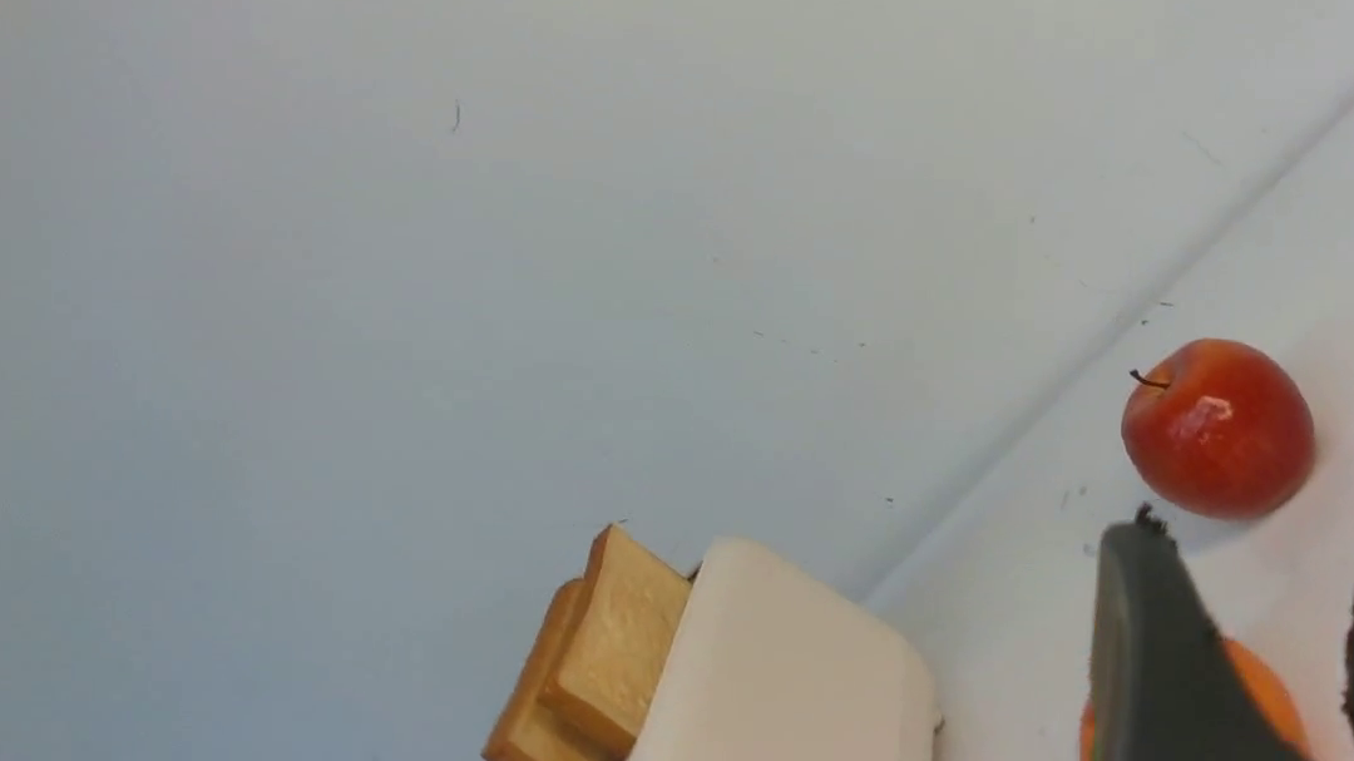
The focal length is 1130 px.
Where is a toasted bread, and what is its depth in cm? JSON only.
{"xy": [618, 642], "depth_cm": 54.5}
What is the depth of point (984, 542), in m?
0.777
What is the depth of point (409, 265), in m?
0.801
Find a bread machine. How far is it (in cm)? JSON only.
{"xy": [781, 661], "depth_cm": 58.4}
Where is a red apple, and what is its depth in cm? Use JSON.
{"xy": [1216, 428], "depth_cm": 50.1}
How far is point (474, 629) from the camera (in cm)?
92.8
